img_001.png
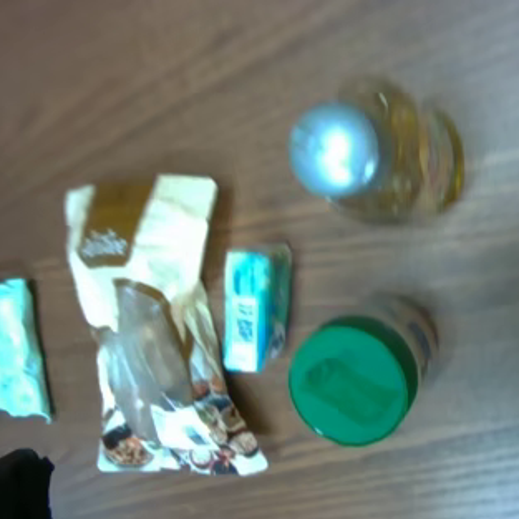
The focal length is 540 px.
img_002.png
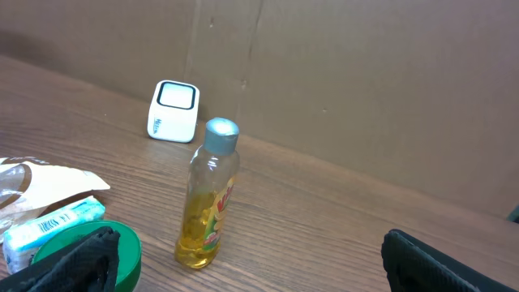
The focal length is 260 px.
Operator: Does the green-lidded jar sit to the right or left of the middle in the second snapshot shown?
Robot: left
